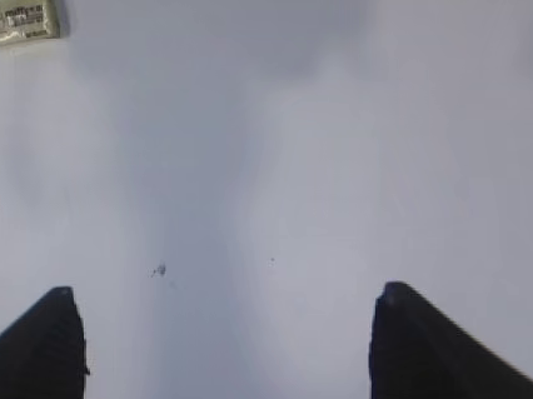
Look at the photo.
1. distance gripper fingertips→the eraser?
Options: 22 cm | 15 cm
22 cm
